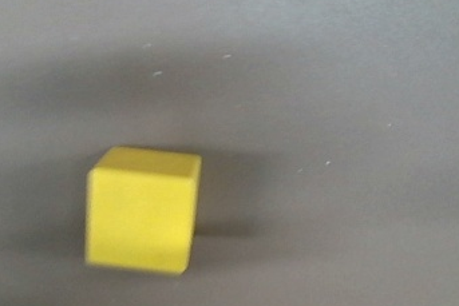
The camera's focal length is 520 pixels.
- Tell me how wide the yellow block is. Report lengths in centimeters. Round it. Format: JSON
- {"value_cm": 5}
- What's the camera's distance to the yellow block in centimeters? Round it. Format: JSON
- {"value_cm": 26}
